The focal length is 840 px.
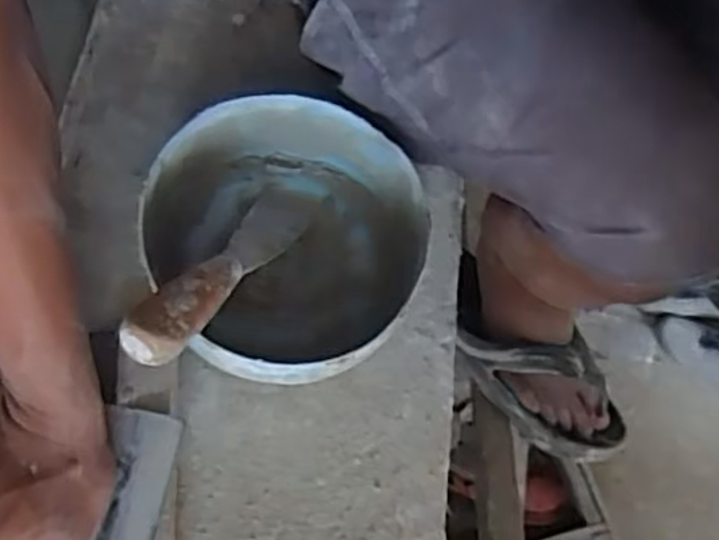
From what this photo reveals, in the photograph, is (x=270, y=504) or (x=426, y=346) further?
(x=426, y=346)

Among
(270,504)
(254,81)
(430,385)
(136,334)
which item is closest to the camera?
(136,334)

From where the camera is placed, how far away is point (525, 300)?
2.830 feet

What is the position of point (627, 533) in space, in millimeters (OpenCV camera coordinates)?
(545, 539, 1812)

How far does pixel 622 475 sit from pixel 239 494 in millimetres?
1568

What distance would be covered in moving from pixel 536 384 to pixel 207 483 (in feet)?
1.55

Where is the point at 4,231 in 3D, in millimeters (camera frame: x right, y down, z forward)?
(-150, -16, 342)

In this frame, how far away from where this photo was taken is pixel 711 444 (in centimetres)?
196.1

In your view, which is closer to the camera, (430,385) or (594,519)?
(430,385)

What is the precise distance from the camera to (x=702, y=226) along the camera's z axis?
0.44 m

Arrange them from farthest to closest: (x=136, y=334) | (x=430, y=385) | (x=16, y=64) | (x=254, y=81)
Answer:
(x=254, y=81)
(x=430, y=385)
(x=136, y=334)
(x=16, y=64)

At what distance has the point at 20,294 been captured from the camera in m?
0.36

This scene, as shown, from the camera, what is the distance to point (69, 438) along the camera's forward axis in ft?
1.29

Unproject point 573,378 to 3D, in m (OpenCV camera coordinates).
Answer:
(0.207, 0.105, 0.850)

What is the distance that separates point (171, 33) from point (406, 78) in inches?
7.23

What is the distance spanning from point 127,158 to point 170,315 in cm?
16.8

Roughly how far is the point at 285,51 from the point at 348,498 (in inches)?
11.92

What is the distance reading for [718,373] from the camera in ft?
6.23

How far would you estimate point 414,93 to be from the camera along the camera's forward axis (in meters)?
0.49

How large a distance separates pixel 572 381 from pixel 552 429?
5.1 cm

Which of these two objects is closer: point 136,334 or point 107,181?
point 136,334

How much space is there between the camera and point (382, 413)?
0.48 metres

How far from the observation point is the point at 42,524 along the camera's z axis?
377 millimetres
